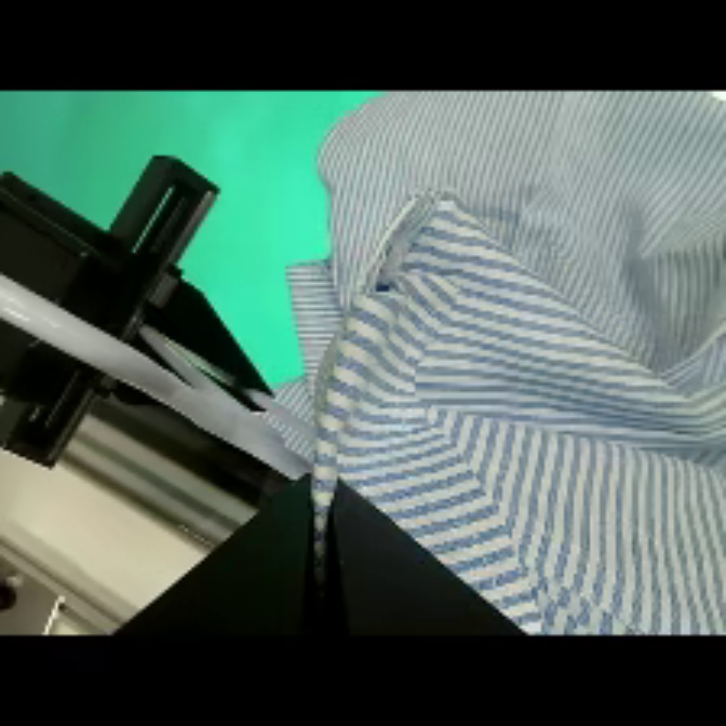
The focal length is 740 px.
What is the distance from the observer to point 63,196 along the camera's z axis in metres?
0.564

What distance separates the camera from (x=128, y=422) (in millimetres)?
544

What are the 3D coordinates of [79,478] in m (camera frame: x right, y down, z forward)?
(-0.178, 0.057, 0.562)

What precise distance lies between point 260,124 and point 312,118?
0.038 metres

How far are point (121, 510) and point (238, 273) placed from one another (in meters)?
0.194

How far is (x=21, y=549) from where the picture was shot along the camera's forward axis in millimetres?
584

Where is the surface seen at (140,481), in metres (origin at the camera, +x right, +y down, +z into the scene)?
(-0.127, 0.057, 0.540)

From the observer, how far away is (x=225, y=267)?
517 millimetres

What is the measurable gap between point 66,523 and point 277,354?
216 millimetres

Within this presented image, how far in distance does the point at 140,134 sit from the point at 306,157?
13.2 cm

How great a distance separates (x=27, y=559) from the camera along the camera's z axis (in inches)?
22.91

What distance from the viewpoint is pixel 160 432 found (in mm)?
534

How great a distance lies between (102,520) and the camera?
555mm

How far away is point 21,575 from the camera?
22.95 inches

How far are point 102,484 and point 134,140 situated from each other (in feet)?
0.832

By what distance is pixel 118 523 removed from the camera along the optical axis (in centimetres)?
54.9

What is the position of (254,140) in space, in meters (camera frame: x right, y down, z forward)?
(-0.041, -0.179, 0.508)

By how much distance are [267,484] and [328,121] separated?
24.4cm
